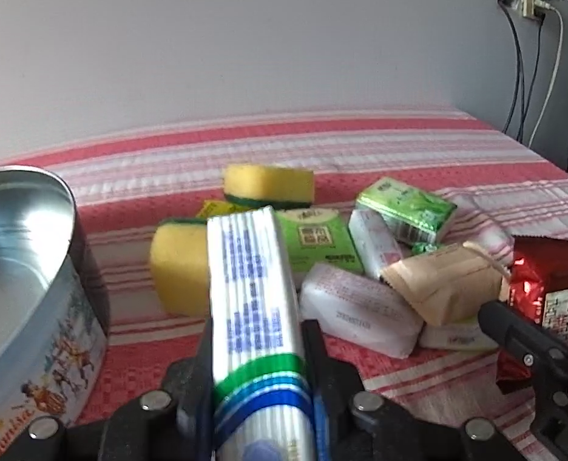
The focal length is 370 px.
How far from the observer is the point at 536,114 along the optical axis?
0.685 m

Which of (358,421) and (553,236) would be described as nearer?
(358,421)

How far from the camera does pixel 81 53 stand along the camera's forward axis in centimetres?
39.0

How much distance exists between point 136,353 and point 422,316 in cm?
15.3

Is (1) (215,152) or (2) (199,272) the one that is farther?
(1) (215,152)

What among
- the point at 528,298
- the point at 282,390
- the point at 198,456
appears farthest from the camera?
the point at 528,298

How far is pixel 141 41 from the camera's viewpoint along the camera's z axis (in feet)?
1.344

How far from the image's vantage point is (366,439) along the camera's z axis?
0.075 meters

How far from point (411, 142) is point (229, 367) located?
16.65 inches

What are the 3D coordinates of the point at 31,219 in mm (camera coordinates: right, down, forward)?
(-204, -10, 251)

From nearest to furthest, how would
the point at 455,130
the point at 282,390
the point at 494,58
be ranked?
1. the point at 282,390
2. the point at 455,130
3. the point at 494,58

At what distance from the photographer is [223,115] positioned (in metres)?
0.508

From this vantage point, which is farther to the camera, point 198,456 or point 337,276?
point 337,276

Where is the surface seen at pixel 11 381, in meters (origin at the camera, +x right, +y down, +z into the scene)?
(-0.102, 0.057, 0.104)

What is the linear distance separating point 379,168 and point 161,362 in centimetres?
29.6

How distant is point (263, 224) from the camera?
0.146 meters

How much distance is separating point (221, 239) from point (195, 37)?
39.7 centimetres

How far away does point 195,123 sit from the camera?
48.4 centimetres

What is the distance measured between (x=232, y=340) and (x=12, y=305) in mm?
192

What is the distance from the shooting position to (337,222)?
9.65 inches

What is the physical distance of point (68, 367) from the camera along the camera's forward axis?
0.139m

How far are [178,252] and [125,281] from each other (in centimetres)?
6.9

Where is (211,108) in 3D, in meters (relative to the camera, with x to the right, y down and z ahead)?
(-0.101, -0.173, 0.496)
